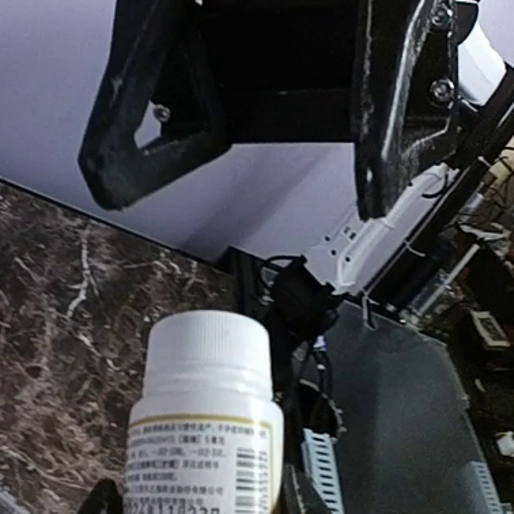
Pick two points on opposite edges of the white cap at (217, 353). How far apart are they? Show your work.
Actual size ≈ 2.7 cm
Endpoints: (148, 351), (269, 355)
Size in pixels = √((269 − 148)² + (355 − 351)²) = 121 px
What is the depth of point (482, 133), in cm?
41.3
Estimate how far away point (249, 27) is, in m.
0.135
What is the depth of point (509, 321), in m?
3.003
